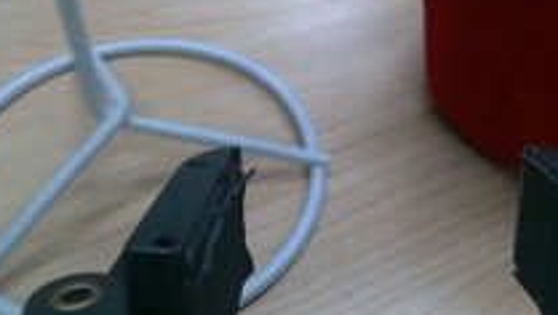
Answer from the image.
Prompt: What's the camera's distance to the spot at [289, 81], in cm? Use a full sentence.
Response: Along the camera's viewing axis, the spot at [289, 81] is 25.5 cm out.

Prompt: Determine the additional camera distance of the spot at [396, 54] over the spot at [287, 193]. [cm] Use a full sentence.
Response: The distance from the camera to the spot at [396, 54] exceeds that to the spot at [287, 193] by 5.4 cm.

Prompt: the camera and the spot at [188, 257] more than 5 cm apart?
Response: Yep.

